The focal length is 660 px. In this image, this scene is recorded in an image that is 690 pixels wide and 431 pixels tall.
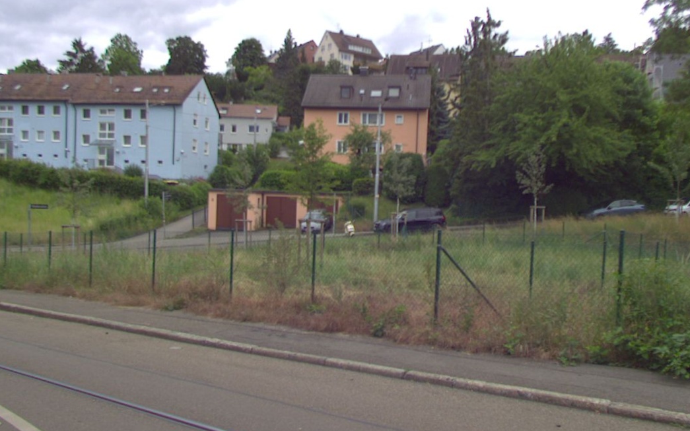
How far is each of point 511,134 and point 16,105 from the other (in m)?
56.2

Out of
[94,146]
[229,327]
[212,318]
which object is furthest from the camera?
[94,146]

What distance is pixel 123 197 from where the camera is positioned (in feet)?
185

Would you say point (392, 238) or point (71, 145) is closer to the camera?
point (392, 238)

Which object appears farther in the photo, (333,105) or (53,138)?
(53,138)

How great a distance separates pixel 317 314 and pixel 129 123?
64465 mm

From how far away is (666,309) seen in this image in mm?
7738

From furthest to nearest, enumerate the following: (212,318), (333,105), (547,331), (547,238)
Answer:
(333,105), (547,238), (212,318), (547,331)

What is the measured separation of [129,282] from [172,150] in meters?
56.4

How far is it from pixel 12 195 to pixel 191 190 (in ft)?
49.1

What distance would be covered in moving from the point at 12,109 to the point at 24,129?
2543 mm

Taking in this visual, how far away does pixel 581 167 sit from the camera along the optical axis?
131ft

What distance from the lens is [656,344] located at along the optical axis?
296 inches

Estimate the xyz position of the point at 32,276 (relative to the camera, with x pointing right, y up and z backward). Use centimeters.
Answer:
(-862, -165, -1797)

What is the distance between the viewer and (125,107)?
7005 cm

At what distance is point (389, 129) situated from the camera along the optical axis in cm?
6546

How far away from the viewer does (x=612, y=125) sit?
145 feet

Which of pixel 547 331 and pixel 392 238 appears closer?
pixel 547 331

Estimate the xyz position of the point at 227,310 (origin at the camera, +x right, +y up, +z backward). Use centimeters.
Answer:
(-208, -164, -1158)

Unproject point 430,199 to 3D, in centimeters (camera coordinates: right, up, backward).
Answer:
(624, 113, -4847)

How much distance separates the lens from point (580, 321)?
8246 mm

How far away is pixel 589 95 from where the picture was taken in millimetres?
40246

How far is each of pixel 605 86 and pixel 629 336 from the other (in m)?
39.1
